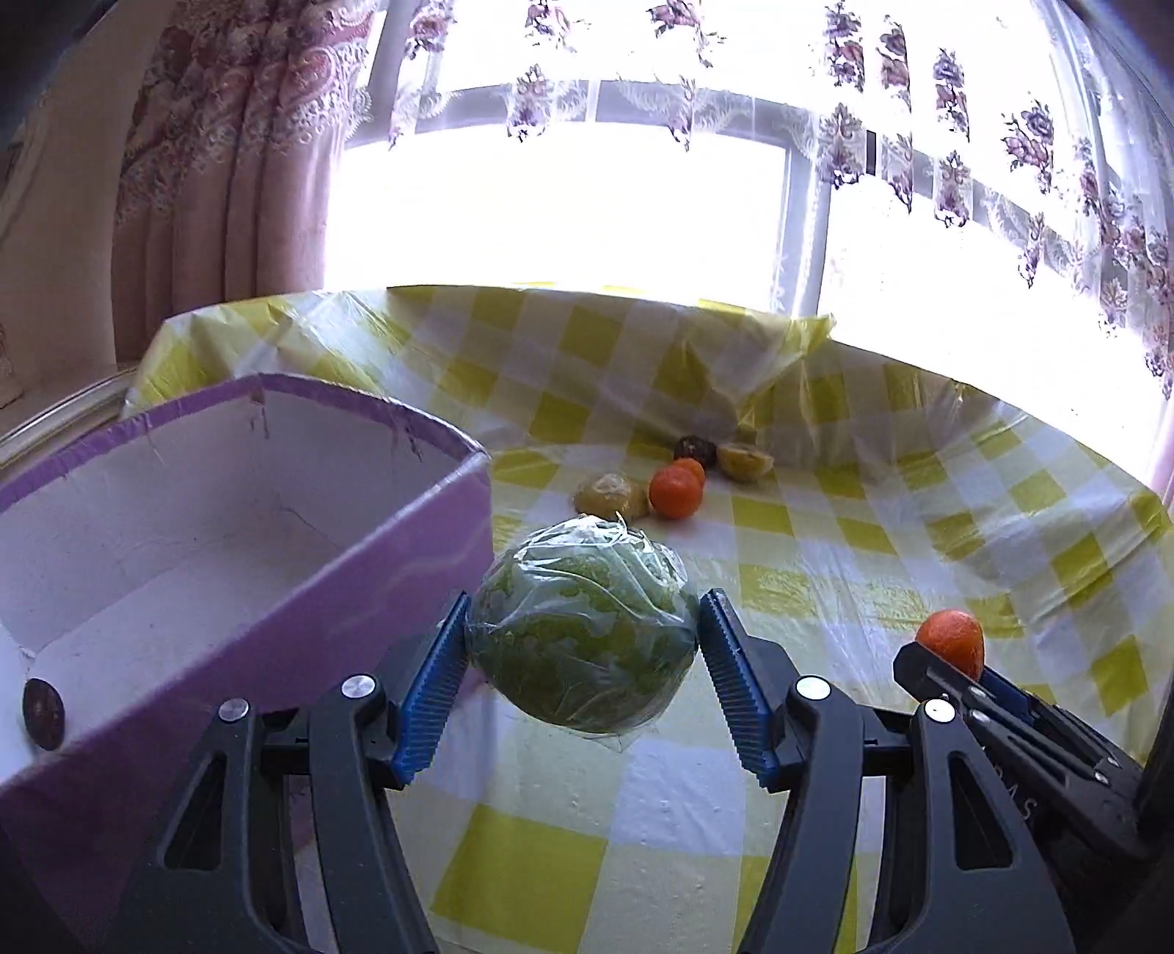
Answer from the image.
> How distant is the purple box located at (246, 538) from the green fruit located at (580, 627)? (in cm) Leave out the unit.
32.0
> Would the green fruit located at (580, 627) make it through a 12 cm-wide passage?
Yes.
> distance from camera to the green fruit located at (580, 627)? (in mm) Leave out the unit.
91
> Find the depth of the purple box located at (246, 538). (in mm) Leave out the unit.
274
